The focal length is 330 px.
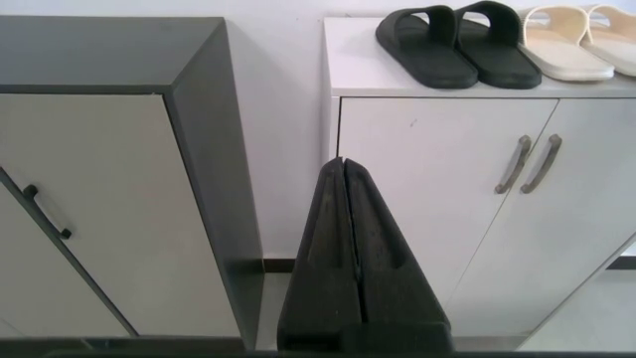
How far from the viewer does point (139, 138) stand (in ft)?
1.393

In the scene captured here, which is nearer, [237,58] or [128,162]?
[128,162]

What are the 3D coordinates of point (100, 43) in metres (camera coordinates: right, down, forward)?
(-0.326, -0.214, 0.486)

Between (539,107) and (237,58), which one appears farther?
(237,58)

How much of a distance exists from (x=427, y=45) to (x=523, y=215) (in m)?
0.334

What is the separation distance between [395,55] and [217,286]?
1.811ft

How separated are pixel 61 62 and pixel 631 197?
2.952 feet

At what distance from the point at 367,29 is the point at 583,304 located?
1211mm

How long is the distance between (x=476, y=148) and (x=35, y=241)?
0.749 meters

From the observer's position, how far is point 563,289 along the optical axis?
2.391 feet

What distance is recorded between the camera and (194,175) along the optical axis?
1.536ft

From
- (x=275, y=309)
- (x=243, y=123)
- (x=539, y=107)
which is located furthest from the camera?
(x=275, y=309)

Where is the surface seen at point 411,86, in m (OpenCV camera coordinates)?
(0.117, -0.121, 0.397)

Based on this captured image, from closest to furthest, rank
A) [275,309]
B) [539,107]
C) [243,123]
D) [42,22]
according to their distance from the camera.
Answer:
[539,107] → [42,22] → [243,123] → [275,309]

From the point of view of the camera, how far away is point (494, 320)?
83.3 cm

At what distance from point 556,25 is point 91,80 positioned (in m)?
0.664

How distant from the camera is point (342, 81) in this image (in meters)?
0.403

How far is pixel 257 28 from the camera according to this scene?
2.097 feet

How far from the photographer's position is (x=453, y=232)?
58.1 centimetres

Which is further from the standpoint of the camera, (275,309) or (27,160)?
(275,309)

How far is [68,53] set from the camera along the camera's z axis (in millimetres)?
454

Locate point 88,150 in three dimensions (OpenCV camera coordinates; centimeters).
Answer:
(-30.9, -4.7, 43.8)

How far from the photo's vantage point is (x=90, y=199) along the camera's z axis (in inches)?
19.67
